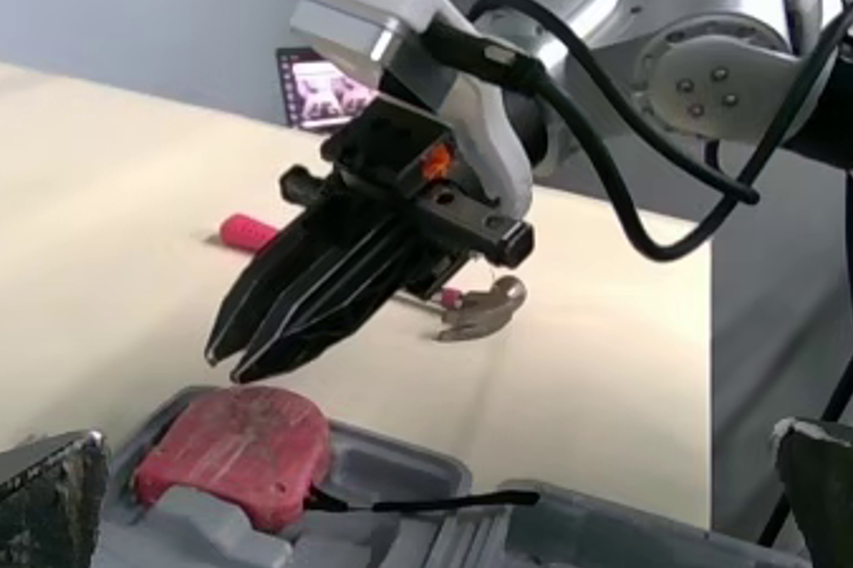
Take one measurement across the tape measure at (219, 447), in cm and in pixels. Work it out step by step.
Physical size ≈ 5.9 cm
Endpoints: (161, 434), (326, 472)
Apparent size = √((326 − 161)² + (472 − 434)²) = 169 px
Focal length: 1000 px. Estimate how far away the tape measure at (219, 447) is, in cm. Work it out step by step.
Depth = focal length × physical size ÷ apparent size = 1000 × 5.9 ÷ 169 = 34.9 cm
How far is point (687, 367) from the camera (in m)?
0.506
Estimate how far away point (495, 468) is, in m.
0.390
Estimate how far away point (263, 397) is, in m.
0.374
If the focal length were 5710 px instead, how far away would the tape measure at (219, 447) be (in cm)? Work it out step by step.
Depth = focal length × physical size ÷ apparent size = 5710 × 5.9 ÷ 169 = 199.3 cm
